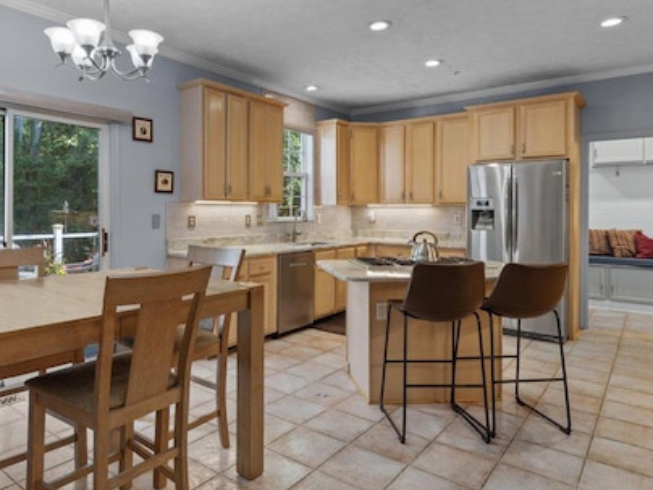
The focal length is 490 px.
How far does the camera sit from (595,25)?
12.9 ft

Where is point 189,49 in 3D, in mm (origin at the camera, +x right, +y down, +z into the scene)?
(-1186, -1695, 4044)

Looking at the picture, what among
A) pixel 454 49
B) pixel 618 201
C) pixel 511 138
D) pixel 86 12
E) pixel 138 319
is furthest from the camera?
pixel 618 201

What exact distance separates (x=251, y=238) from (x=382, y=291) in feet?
7.87

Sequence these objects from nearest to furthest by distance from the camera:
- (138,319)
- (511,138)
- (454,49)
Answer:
1. (138,319)
2. (454,49)
3. (511,138)

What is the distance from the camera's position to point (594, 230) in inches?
293

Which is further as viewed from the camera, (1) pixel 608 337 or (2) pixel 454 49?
(1) pixel 608 337

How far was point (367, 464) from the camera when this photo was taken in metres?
2.51

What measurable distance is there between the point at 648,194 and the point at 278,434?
6.75 metres

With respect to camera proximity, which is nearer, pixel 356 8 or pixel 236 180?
pixel 356 8

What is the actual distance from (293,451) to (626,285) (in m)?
5.81

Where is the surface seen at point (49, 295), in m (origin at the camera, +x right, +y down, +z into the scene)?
(-1.16, 0.21, 1.93)

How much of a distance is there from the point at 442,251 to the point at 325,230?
1455 mm

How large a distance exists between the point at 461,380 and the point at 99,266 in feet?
9.13

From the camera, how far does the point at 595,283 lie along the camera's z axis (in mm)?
7048

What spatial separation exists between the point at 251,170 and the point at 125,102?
1.39 m

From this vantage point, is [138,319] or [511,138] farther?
[511,138]

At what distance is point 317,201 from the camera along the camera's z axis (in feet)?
20.2

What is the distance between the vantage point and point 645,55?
15.5 feet

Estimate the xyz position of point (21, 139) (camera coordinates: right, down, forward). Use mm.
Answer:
(-2155, -740, 3187)

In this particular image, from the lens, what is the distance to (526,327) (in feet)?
17.1

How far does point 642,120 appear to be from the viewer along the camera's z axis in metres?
5.14

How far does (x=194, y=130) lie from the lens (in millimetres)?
4156
